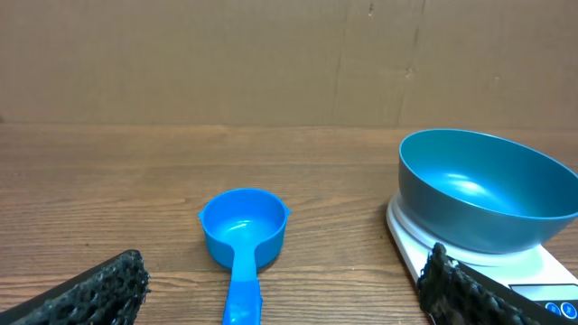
Prompt: In the picture, is moving to the white scale at column 526, row 271 from the centre a move away from or towards the right edge?
Response: towards

Prompt: Someone sees this photo reflected in a mirror. Which half, left or right, should they look at to find the blue bowl at column 489, row 190?
Response: left

